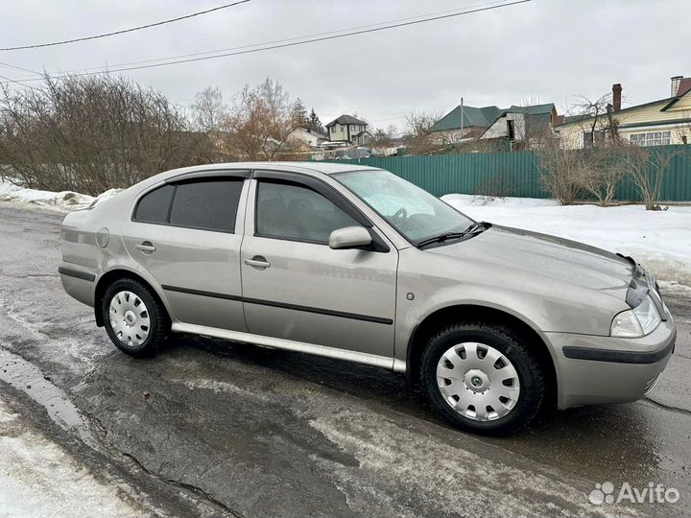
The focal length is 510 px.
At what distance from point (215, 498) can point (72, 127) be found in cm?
2096

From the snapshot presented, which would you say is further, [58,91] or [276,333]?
[58,91]

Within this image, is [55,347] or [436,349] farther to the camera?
[55,347]

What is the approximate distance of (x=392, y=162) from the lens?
69.6ft

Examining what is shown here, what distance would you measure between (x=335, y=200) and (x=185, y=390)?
1.81 metres

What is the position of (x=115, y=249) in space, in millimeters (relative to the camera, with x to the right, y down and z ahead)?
(-1935, -77, 4289)

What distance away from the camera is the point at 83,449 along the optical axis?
304 cm

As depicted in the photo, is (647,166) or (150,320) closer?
(150,320)

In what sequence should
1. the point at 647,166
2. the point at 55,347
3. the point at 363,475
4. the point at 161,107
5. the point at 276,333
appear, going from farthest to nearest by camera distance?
the point at 161,107
the point at 647,166
the point at 55,347
the point at 276,333
the point at 363,475

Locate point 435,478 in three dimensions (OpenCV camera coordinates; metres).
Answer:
(0.48, 1.17, 2.72)

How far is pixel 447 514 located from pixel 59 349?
12.4 ft

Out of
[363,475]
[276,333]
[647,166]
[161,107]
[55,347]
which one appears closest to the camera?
[363,475]

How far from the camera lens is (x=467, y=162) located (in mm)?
18406

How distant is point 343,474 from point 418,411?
33.8 inches

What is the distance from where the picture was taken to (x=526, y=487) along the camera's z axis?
263cm

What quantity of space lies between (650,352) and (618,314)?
10.4 inches

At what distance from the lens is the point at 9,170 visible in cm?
2266

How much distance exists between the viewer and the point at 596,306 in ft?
9.14

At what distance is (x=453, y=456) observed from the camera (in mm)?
2922

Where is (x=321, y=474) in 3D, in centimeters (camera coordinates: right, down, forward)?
(-13, 117, 277)

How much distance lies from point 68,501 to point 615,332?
296cm

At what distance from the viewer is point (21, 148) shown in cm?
2144

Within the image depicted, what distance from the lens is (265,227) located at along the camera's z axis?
3.70m
